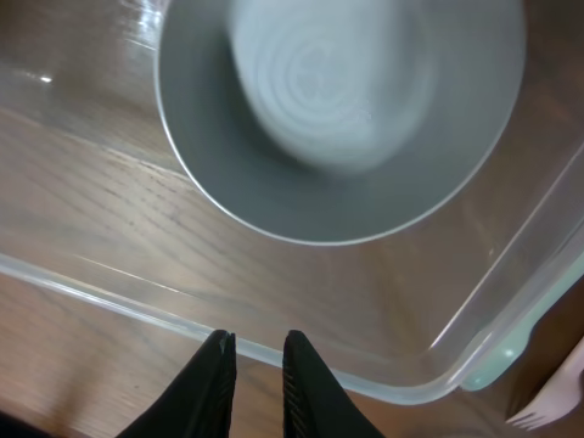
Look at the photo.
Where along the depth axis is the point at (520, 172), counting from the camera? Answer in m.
Its depth is about 0.21 metres.
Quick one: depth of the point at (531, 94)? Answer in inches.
It's roughly 8 inches from the lens.
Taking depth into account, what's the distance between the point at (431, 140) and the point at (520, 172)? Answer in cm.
5 centimetres or so.
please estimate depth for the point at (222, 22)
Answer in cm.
Roughly 18 centimetres.
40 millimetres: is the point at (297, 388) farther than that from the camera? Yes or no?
yes
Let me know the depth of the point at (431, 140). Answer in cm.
Roughly 20 centimetres.
